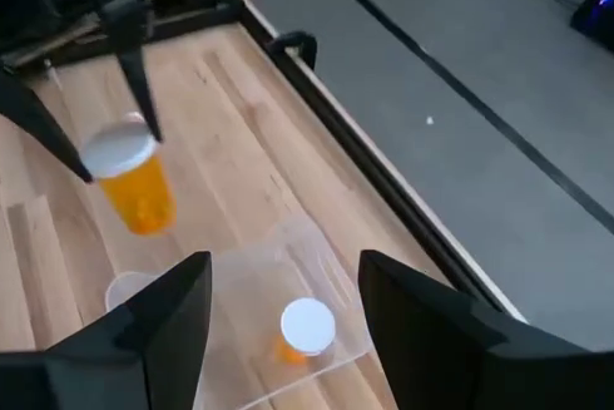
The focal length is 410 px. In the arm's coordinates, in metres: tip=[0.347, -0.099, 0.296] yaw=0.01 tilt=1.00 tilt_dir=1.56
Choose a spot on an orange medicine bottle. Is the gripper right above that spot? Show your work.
Orange medicine bottle: at (134, 183)
Spot straight below the gripper: below the image
Offset right in the image ≈ -0.081 m
Offset up in the image ≈ 0.102 m
Image right, in the arm's axes = (cos(yaw), sin(yaw)) = (cos(0.01), sin(0.01)) = (1.000, 0.010)
Image up, in the arm's axes = (-sin(yaw), cos(yaw)) = (-0.010, 1.000)
Move = offset right × image right + offset up × image up = -0.081 × (1.000, 0.010) + 0.102 × (-0.010, 1.000) = (-0.082, 0.101) m
New position = tip + move = (0.347, -0.099) + (-0.082, 0.101) = (0.265, 0.002) m
Distance to move = √((-0.082)² + 0.101²) = 0.130 m
Lined up (within 0.02 m)? 0.130 ≥ 0.02, so no
